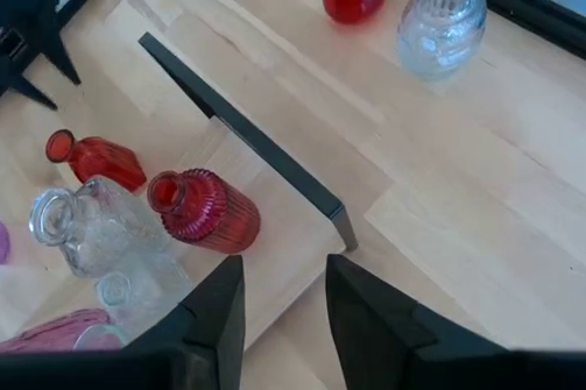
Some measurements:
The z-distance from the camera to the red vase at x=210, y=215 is 28 cm.
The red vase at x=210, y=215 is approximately 5 cm in width.
